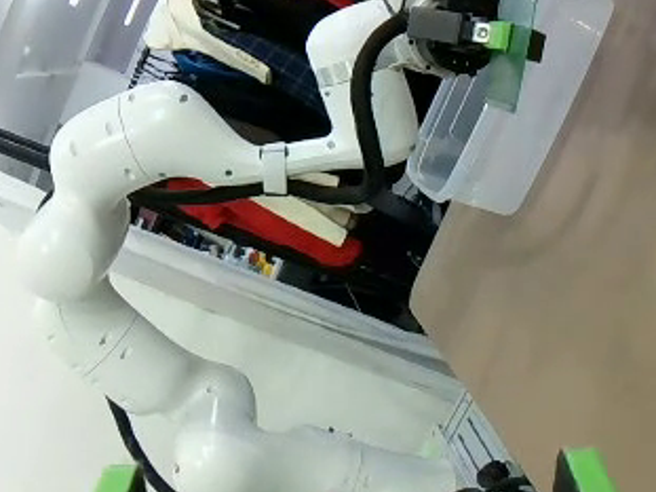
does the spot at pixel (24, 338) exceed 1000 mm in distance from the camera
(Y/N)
Y.
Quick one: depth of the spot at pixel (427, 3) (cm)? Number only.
70.1
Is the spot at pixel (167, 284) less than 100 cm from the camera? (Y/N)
N.
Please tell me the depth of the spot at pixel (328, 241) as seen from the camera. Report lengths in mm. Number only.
2195
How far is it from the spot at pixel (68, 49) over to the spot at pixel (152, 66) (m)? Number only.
3.977
